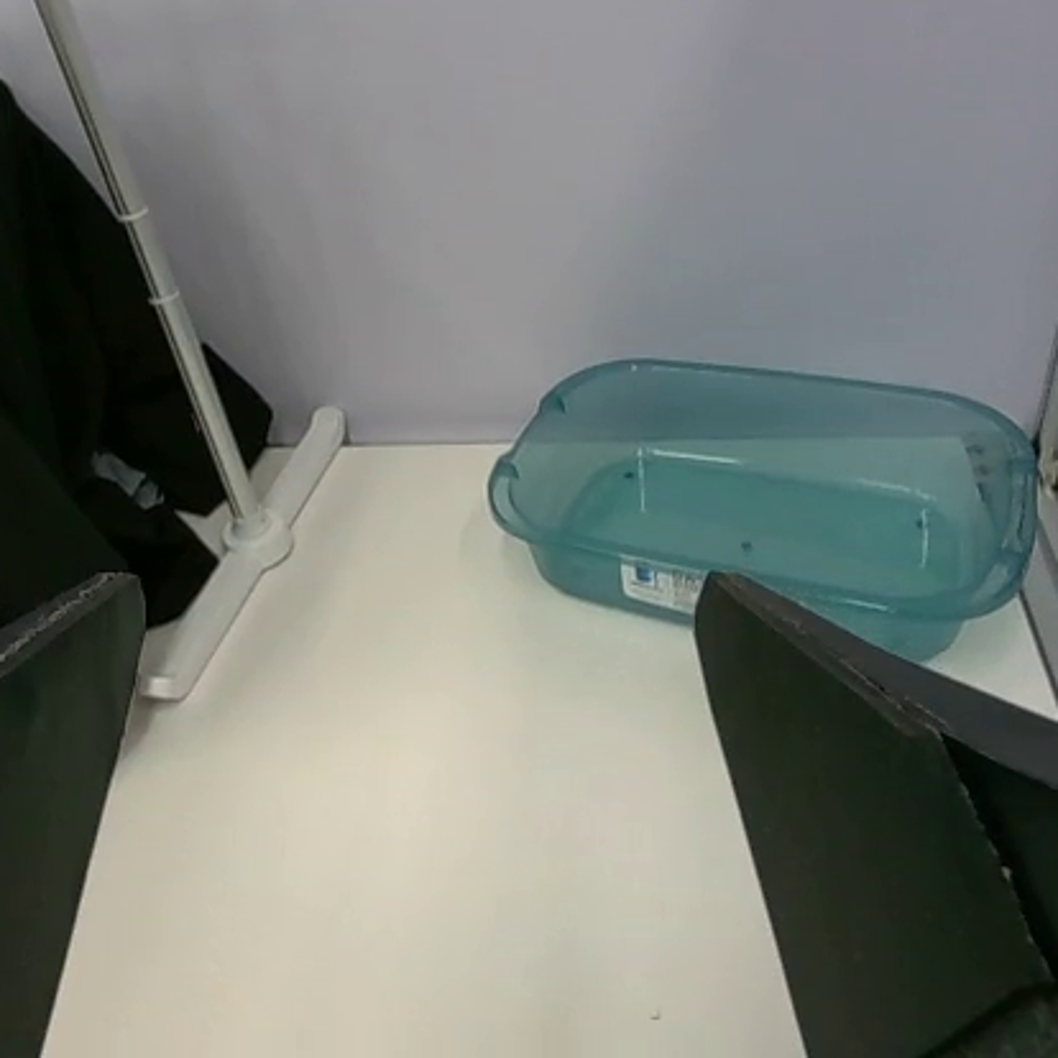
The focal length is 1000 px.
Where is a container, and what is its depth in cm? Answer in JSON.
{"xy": [870, 499], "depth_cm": 80.8}
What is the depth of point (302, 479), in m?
0.94
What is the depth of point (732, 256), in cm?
82.3
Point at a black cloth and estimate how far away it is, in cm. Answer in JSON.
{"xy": [19, 359], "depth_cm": 66.8}
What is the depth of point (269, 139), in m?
0.85
